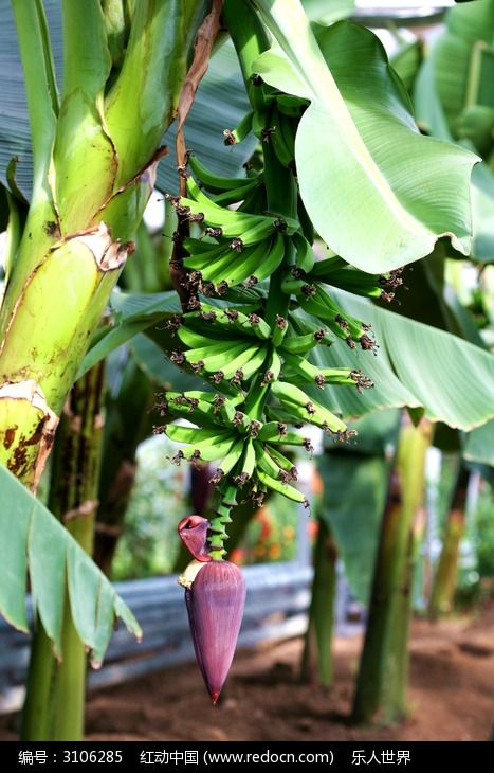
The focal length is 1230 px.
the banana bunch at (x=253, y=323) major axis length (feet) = 2.3
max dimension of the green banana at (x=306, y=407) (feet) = 0.4
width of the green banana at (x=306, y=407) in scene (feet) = 0.1
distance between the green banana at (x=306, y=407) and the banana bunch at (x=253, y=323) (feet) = 0.5
